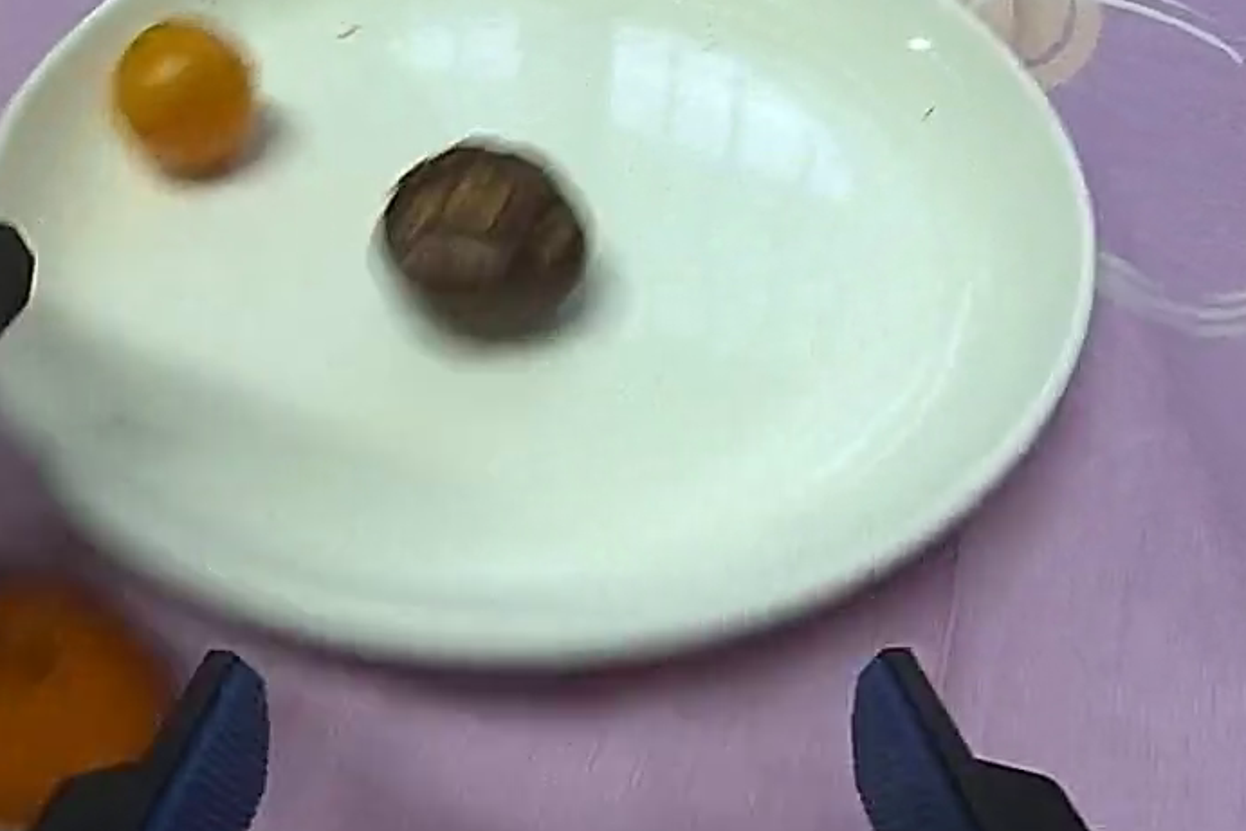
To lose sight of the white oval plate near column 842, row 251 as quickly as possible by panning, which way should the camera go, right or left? Left
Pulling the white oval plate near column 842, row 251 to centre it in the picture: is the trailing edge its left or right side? Right
